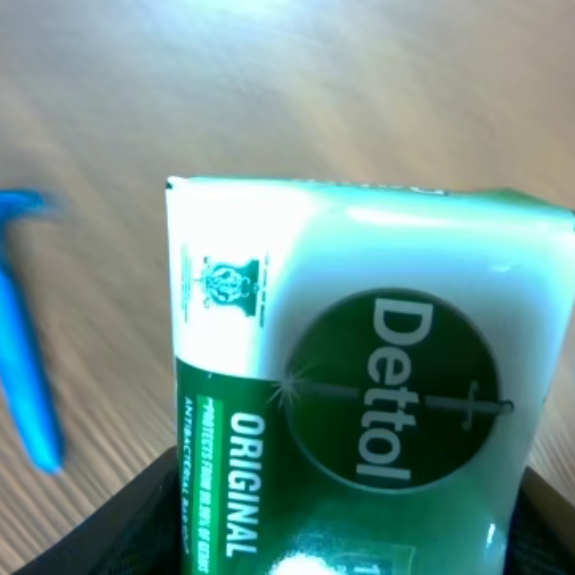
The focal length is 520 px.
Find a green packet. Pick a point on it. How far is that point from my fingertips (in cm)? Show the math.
Where the fingertips would meet: at (339, 472), depth ≈ 9.5 cm
Green packet: at (372, 301), depth ≈ 5.9 cm
Forward = object depth − fingertip depth = 5.9 − 9.5 = -3.6 cm
Right of the fingertips ≈ 0.4 cm
Down from the fingertips ≈ -3.2 cm
Straight-line distance = √(forward² + right² + down²) = √((-3.6)² + 0.4² + (-3.2)²) = 4.8 cm
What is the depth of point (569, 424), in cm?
22.5
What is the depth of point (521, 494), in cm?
7.3
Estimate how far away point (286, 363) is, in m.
0.062
